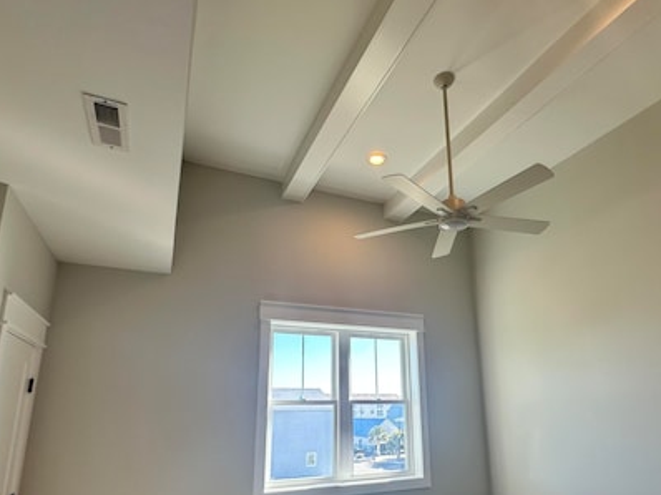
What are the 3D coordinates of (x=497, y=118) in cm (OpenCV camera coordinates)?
(114, -84, 304)

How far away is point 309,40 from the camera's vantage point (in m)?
2.63

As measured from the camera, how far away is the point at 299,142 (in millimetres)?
3528

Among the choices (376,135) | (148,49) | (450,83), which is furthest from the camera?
(376,135)

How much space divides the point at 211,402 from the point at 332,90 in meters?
2.36

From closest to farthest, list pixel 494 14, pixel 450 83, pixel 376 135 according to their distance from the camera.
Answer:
pixel 494 14 → pixel 450 83 → pixel 376 135

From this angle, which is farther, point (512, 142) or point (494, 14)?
point (512, 142)

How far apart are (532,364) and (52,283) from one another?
12.5 feet

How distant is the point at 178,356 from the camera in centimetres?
329

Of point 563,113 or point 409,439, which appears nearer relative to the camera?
point 563,113

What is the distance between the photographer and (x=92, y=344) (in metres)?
3.12

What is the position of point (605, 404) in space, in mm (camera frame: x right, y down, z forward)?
(2027, 1161, 2979)

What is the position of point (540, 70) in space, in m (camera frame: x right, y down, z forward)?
(1.26, -1.03, 2.71)

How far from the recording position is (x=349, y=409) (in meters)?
3.73

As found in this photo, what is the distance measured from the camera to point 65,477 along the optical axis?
279 cm

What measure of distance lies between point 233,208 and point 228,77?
1.19 metres

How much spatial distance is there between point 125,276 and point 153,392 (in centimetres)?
89

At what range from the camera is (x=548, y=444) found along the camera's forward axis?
3.35 metres

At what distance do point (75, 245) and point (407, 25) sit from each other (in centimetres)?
238

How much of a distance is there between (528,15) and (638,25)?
53cm

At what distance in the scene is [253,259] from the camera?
12.4 feet

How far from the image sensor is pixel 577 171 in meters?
3.59
